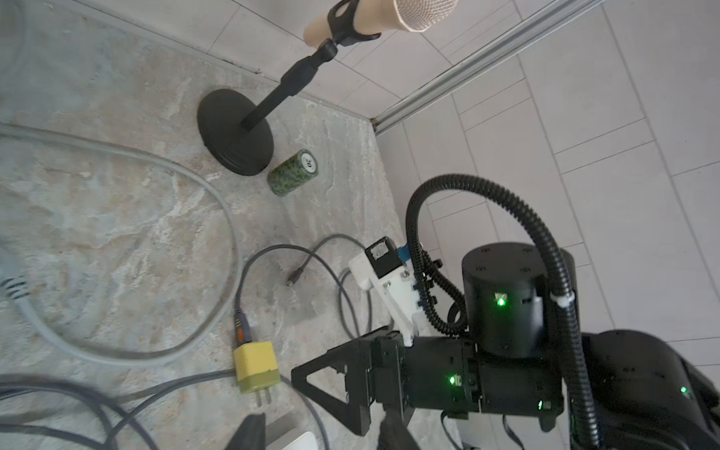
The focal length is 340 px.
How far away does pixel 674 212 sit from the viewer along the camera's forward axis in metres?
0.591

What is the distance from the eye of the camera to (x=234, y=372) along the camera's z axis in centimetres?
34.5

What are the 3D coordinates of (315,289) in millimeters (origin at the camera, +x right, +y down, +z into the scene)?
(-68, 88, 481)

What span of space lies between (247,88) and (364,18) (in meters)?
0.239

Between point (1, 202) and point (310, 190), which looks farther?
point (310, 190)

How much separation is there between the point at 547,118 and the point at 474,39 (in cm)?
19.4

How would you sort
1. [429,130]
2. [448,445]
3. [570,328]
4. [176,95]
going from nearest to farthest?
[570,328]
[176,95]
[448,445]
[429,130]

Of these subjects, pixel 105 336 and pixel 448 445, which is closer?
pixel 105 336

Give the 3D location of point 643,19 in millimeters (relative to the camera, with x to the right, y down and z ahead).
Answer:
(447, -306, 604)

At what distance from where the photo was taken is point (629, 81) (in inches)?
24.18

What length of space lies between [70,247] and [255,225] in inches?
7.82

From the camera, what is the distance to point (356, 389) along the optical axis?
272 mm

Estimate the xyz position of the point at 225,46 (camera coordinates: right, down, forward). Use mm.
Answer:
(-196, -240, 471)

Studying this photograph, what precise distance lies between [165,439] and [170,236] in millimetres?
177

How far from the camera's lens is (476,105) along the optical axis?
2.420 ft

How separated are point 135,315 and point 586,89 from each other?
29.79 inches

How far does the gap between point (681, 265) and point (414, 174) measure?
471 millimetres

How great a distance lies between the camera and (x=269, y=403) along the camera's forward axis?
0.369m

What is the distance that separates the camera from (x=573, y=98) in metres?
0.653

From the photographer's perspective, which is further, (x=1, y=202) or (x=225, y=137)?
(x=225, y=137)

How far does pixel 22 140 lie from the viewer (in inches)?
9.91

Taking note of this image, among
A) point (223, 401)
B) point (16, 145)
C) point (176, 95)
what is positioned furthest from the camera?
point (176, 95)

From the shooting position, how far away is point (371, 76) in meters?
0.654
